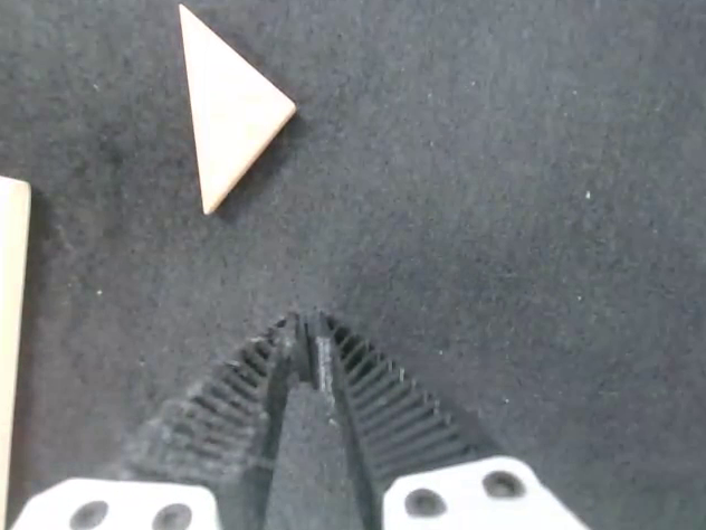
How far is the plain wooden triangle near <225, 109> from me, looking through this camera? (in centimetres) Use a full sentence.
Seen from the camera, the plain wooden triangle near <225, 109> lies at a depth of 12.0 centimetres.

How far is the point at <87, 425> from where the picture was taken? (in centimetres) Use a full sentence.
The distance between the lens and the point at <87, 425> is 14.0 centimetres.

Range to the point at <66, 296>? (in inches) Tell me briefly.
The point at <66, 296> is at a depth of 5.3 inches.

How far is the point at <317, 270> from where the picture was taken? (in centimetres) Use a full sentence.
Along the camera's viewing axis, the point at <317, 270> is 13.6 centimetres out.

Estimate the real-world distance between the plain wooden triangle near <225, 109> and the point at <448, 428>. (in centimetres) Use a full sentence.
The segment joining the plain wooden triangle near <225, 109> and the point at <448, 428> has a length of 8.7 centimetres.

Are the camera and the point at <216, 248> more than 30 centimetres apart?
no

